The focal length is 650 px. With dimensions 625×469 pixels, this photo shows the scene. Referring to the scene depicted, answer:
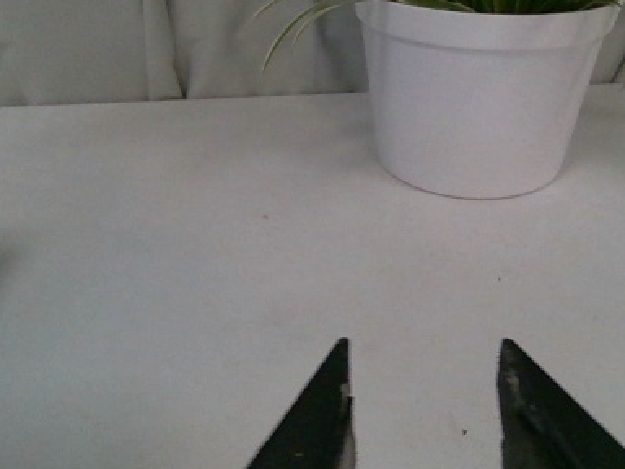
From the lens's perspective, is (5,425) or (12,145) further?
(12,145)

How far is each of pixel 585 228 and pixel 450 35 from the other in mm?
157

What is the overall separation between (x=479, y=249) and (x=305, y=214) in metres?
0.120

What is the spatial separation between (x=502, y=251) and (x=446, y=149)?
0.262 ft

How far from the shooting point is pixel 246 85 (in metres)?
0.620

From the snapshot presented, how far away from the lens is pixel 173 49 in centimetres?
58.8

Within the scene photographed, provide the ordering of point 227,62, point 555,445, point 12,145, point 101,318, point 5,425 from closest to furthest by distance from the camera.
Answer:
point 555,445 < point 5,425 < point 101,318 < point 12,145 < point 227,62

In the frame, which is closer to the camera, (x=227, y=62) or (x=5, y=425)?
(x=5, y=425)

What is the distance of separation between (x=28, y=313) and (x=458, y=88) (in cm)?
28.0

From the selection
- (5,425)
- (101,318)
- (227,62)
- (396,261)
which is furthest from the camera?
(227,62)

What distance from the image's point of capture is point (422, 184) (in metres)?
0.460

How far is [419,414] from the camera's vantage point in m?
0.293

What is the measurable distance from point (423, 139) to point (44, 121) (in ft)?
1.180

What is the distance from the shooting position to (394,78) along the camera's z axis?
1.387 ft

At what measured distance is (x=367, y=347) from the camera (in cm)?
33.1

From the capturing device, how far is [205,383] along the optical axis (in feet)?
1.038

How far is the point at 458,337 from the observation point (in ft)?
1.094

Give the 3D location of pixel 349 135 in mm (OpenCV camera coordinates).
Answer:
(32, -84, 549)

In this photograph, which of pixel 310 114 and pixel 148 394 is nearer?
pixel 148 394

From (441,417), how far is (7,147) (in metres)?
0.434

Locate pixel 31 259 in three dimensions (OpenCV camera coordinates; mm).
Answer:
(-172, 15, 410)

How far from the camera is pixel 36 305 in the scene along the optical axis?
0.371m

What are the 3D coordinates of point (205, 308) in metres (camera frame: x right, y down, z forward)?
(-0.058, 0.040, 0.363)
